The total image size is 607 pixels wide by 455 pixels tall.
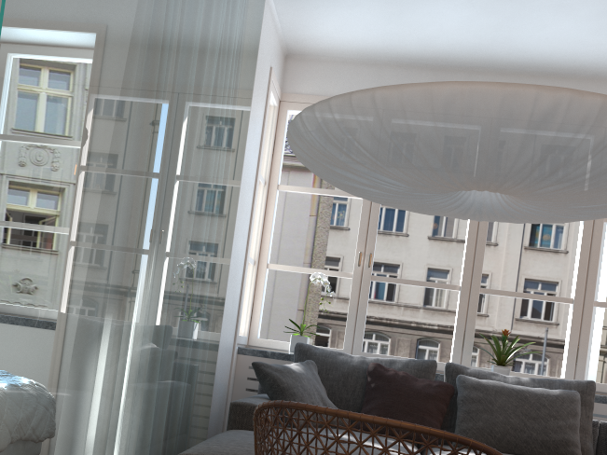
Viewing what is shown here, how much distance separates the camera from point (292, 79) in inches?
224

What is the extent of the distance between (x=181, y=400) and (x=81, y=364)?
4.54 ft

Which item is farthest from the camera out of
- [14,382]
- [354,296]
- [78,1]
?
[354,296]

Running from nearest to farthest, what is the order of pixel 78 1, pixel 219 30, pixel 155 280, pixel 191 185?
pixel 78 1, pixel 155 280, pixel 191 185, pixel 219 30

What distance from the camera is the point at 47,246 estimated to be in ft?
6.79

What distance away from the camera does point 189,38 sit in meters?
3.26

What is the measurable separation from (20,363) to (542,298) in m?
4.00

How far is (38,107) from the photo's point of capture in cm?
196

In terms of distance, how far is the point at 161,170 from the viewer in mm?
3045

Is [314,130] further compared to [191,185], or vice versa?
[191,185]

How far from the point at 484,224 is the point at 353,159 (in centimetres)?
274

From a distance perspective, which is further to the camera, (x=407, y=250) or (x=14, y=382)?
(x=407, y=250)

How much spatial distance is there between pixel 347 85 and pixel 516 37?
112 centimetres

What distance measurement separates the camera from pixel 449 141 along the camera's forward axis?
256 cm

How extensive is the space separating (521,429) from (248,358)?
168cm

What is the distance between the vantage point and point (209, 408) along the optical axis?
173 inches

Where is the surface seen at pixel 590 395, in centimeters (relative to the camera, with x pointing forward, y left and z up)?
(461, -158, -93)

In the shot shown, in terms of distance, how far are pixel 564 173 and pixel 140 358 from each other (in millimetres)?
1579

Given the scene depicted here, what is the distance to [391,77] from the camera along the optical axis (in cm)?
562

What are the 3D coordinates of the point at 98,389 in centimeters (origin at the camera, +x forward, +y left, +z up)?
(256, 65, -51)

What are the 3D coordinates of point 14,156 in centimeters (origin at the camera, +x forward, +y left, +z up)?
(185, 65, 16)

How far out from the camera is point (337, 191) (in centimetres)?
554

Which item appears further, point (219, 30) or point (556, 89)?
point (219, 30)
